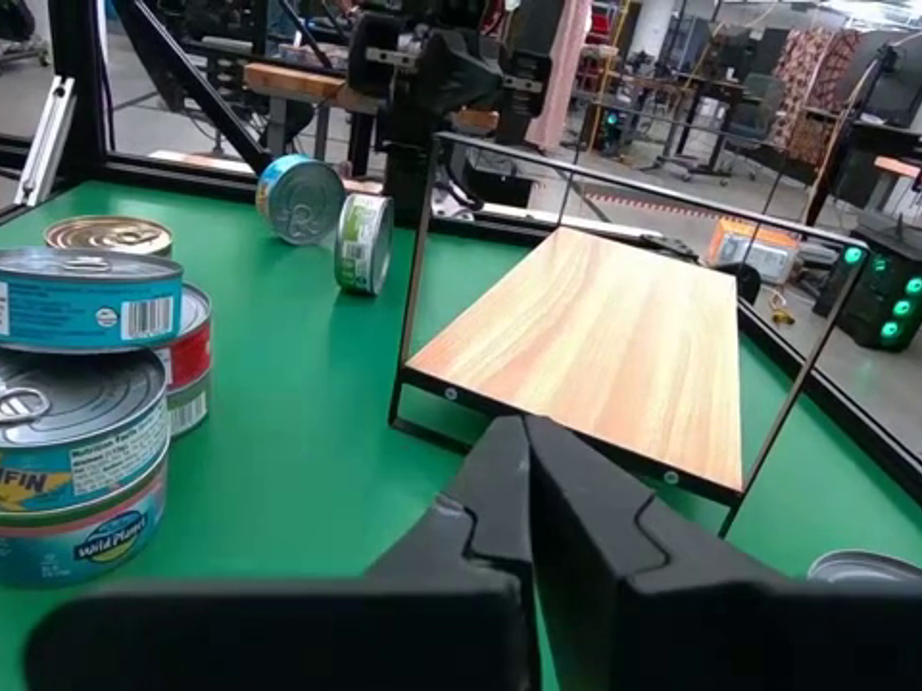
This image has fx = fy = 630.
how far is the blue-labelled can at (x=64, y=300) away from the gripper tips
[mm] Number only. 205
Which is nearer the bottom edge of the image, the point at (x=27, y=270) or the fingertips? the fingertips
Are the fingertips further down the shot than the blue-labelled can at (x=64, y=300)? yes
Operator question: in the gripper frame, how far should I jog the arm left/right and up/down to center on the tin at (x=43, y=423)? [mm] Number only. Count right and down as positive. (-159, 50)
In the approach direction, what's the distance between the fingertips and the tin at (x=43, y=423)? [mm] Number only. 103
